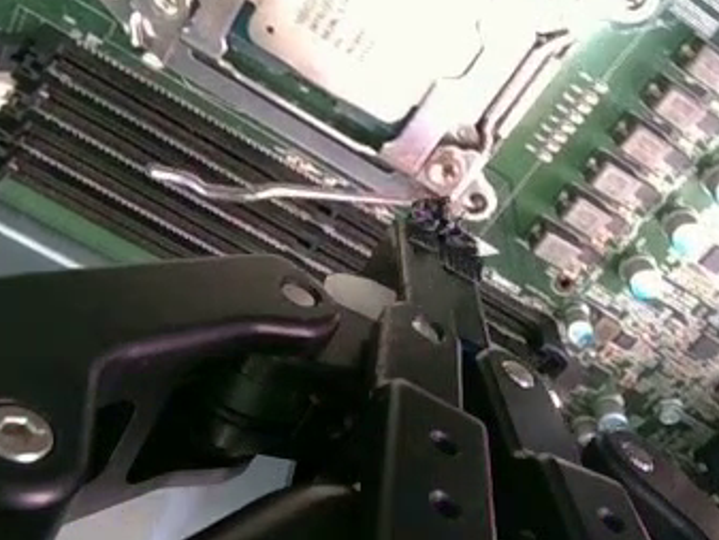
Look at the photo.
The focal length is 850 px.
Does point (698, 355) or point (139, 60) sit farther from the camera?
point (698, 355)

Depth order question: does point (530, 195) come after point (1, 483) going away from the camera? Yes or no?
yes

Looking from the camera, how much further away is point (668, 323) than point (254, 374)? Give it in cm. Digits only.
11.2

Tell me the distance between point (139, 60) and point (1, 483). Give it in cm. Digits only.
14.0

